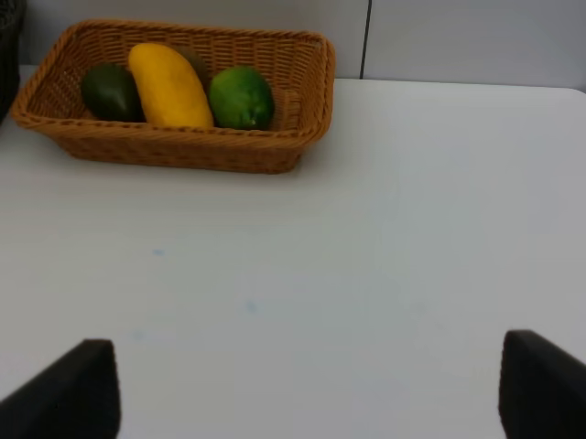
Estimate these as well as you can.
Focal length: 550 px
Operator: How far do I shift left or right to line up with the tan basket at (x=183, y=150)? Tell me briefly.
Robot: Around 10.3 cm to the left.
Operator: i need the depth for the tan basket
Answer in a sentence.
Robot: That's 51.2 cm.
